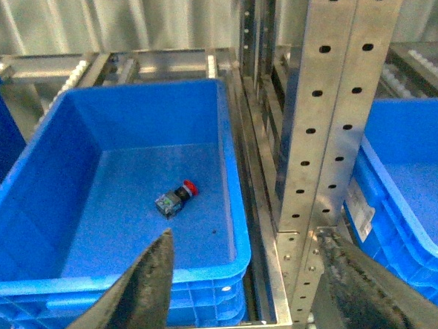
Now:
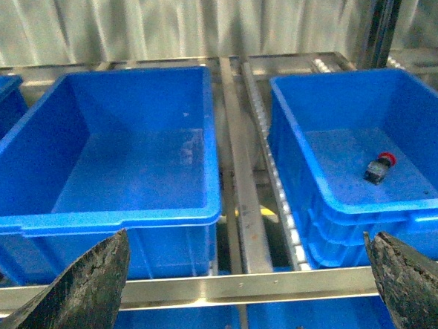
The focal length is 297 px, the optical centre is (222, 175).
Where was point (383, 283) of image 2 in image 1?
on the gripper
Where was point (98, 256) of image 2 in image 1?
on the gripper
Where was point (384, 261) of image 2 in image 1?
on the gripper
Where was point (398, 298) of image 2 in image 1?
on the gripper
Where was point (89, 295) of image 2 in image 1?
on the gripper
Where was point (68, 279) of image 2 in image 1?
on the gripper
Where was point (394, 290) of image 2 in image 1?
on the gripper
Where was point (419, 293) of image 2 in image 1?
on the gripper
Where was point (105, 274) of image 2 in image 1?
on the gripper
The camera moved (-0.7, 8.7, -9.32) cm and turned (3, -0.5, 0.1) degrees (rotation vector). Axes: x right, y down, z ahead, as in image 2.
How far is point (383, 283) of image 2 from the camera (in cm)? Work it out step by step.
Same point in image 1: it moves with the camera, so can't triangulate
Depth ≈ 9.2 cm
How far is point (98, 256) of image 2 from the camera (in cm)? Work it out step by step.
Same point in image 1: it moves with the camera, so can't triangulate
Depth ≈ 8.3 cm
